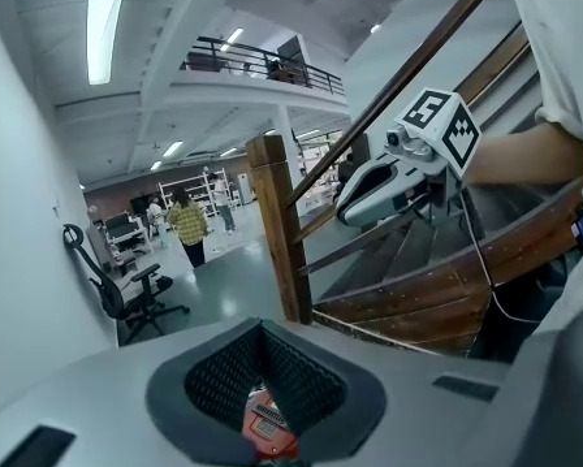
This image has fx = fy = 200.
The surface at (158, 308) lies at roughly 1.64 m from the camera.
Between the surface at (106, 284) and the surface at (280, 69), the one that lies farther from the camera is the surface at (280, 69).
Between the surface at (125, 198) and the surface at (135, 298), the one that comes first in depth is the surface at (135, 298).
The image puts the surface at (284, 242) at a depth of 1.10 m.
